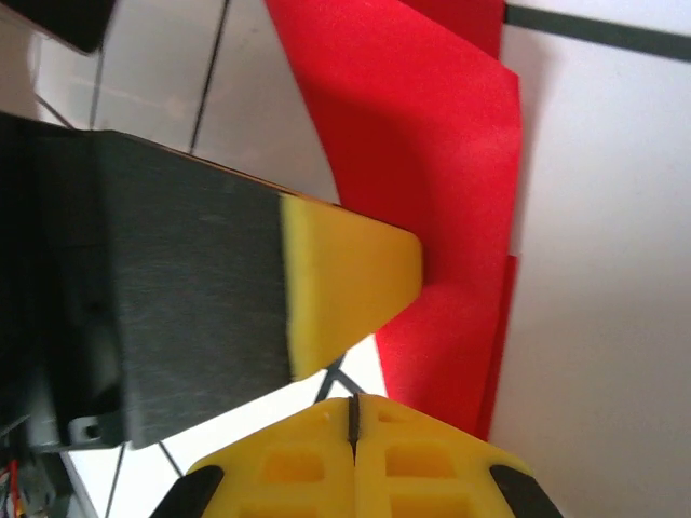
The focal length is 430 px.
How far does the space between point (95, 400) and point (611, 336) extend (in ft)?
0.34

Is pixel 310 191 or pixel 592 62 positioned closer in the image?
pixel 592 62

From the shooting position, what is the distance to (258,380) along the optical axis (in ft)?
0.26

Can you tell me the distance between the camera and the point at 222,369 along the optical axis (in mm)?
77

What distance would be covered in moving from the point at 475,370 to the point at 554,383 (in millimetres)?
17

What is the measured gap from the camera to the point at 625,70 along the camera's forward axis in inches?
3.07

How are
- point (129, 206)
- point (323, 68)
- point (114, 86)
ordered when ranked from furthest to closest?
point (114, 86) > point (323, 68) > point (129, 206)

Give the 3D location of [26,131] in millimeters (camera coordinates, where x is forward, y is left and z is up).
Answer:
(76, 57, 24)

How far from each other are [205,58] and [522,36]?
0.390ft

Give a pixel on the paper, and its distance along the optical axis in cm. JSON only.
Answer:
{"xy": [432, 140], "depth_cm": 10.2}

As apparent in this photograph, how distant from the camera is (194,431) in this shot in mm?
179

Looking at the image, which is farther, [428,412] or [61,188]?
[428,412]

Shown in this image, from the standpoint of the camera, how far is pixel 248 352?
77 mm

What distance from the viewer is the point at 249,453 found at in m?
0.07

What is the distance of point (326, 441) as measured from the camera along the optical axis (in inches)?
2.78

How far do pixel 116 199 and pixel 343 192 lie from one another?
0.06m

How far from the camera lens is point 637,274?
7.9 centimetres

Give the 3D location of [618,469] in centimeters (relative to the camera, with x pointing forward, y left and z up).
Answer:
(8.2, -5.3, -4.0)
